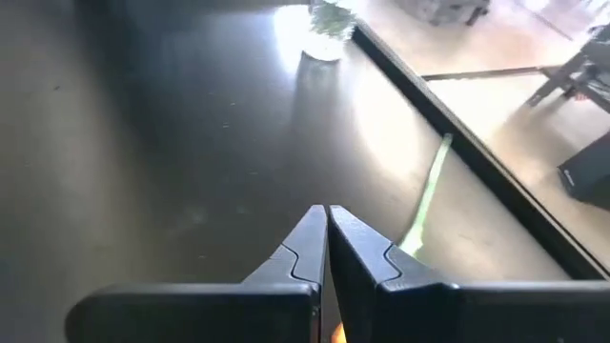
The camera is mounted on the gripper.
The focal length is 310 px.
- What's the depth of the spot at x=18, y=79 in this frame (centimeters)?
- 28.6 centimeters.
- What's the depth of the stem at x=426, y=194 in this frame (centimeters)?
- 33.6 centimeters.
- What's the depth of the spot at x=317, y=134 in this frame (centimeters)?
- 34.8 centimeters.
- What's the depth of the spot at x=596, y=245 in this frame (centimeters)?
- 160.6 centimeters.
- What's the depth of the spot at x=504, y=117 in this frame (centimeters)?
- 216.4 centimeters.
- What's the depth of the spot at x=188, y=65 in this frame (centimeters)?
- 36.2 centimeters.
